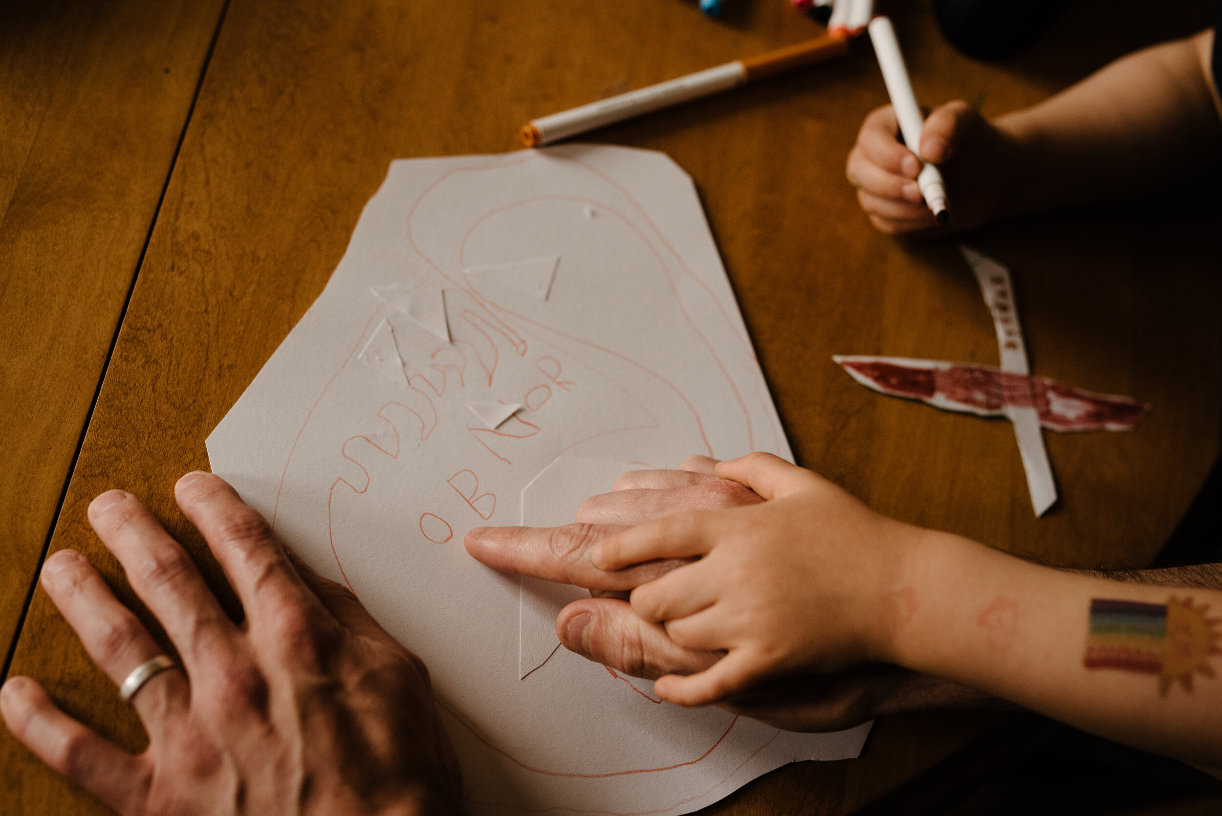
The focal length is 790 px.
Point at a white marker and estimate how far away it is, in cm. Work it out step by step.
Location: (681, 91)
Edge pixels: (522, 137), (847, 42)
Size in the image = √((847 - 522)² + (137 - 42)²) = 339 px
Physical size ≈ 13.0 cm
Depth = focal length × physical size / size in the image = 790 × 13.0 / 339 = 30.3 cm
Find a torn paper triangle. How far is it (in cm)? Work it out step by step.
Location: (519, 275)
Edge pixels: (467, 276), (555, 275)
Size in the image = √((555 - 467)² + (276 - 275)²) = 88 px
Physical size ≈ 3.0 cm
Depth = focal length × physical size / size in the image = 790 × 3.0 / 88 = 26.9 cm
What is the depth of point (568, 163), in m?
0.290
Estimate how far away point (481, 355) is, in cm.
25.7
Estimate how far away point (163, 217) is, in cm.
24.9
